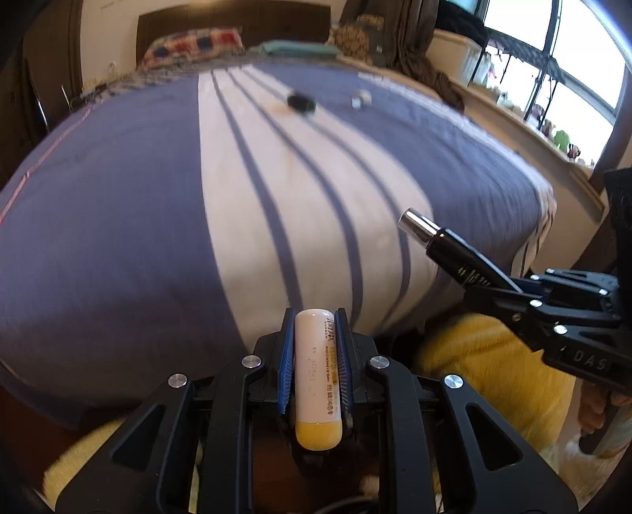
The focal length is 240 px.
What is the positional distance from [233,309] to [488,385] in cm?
38.0

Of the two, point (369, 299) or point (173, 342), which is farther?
point (369, 299)

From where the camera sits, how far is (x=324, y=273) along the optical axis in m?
0.183

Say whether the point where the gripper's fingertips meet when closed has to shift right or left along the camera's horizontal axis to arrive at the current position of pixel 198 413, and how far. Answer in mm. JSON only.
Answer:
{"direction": "left", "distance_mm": 37}

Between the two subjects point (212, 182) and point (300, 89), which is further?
point (300, 89)

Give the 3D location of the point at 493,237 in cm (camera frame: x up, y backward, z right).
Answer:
(2.4, -27.1, 24.4)

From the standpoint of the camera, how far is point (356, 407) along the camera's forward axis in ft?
0.204

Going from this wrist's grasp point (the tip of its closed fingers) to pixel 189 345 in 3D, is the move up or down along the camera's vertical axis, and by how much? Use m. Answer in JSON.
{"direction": "down", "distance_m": 0.034}

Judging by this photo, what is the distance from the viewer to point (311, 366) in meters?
0.089

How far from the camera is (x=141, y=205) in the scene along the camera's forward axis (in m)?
0.165

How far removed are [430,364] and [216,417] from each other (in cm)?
45.9

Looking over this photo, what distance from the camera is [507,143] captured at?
813mm

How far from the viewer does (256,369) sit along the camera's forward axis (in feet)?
0.241

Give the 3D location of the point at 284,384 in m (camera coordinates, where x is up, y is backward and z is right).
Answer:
(-0.043, -0.072, -0.010)

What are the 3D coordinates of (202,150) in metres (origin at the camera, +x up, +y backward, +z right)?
(0.114, -0.228, -0.125)

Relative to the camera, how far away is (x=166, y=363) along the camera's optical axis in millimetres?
155

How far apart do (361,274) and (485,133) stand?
0.780m

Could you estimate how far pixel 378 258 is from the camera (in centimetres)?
19.9

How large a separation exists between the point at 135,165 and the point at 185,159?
0.067m

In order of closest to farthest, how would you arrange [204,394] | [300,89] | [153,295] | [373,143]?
[204,394] < [153,295] < [373,143] < [300,89]

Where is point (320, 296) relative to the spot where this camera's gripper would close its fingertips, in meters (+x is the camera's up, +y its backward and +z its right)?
(0.002, -0.057, 0.003)

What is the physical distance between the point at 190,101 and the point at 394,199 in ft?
1.439

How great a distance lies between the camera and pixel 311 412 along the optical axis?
0.075 metres

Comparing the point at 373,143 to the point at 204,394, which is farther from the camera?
the point at 373,143

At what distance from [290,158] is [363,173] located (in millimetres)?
73

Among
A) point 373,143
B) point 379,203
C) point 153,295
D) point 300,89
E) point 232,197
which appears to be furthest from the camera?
point 300,89

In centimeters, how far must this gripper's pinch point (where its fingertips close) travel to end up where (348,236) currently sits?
7.8
